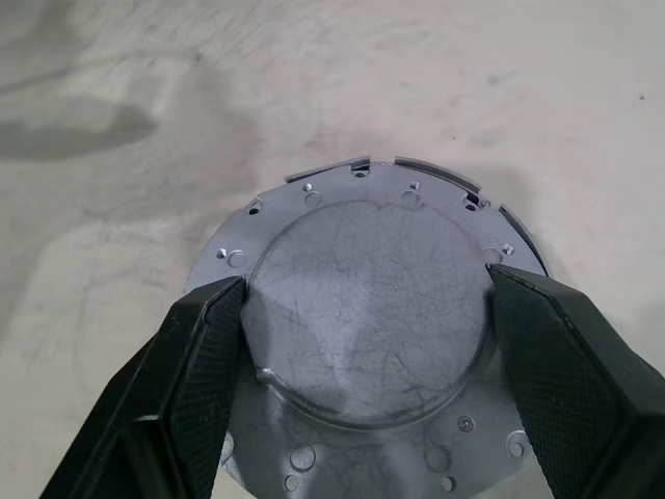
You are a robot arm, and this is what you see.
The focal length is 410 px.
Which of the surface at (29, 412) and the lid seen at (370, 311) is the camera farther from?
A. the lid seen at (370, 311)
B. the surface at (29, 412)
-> B. the surface at (29, 412)
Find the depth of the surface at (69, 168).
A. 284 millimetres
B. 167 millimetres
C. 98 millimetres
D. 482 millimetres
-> B. 167 millimetres
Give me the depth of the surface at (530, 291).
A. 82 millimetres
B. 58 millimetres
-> A. 82 millimetres
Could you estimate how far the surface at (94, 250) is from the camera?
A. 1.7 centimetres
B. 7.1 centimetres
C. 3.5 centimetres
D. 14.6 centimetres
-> D. 14.6 centimetres
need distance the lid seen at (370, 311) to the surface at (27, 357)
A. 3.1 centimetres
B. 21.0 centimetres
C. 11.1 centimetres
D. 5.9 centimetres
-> C. 11.1 centimetres
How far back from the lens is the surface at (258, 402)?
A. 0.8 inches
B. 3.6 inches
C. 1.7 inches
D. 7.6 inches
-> B. 3.6 inches
